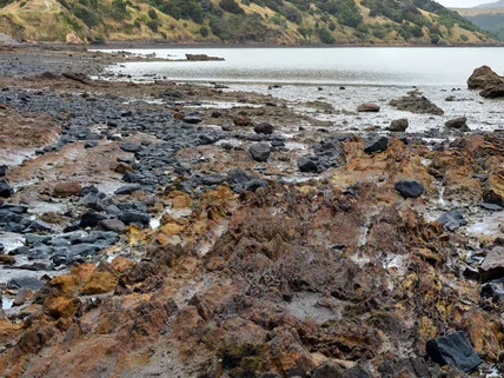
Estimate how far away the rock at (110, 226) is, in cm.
950.8
